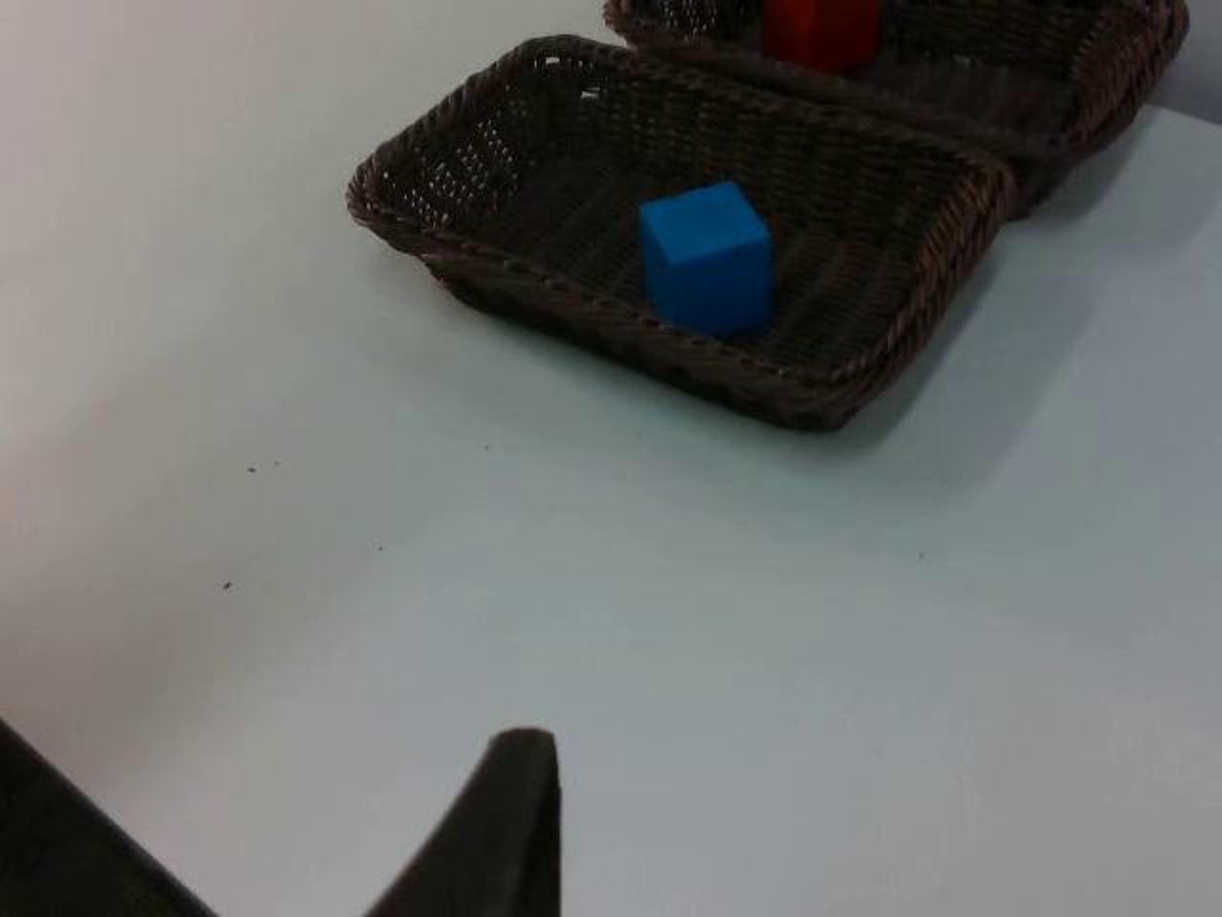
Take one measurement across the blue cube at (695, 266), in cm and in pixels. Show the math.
Physical size ≈ 6.3 cm
Edges: (646, 279), (772, 247)
Size in the image = √((772 − 646)² + (279 − 247)²) = 130 px
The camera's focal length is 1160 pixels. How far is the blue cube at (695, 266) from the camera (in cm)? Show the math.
Depth = focal length × physical size / size in the image = 1160 × 6.3 / 130 = 56.2 cm
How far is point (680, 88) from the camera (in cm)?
62.9
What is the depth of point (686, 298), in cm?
54.0
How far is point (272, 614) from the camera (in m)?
0.484
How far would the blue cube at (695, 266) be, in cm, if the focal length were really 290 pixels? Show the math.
Depth = focal length × physical size / size in the image = 290 × 6.3 / 130 = 14.1 cm
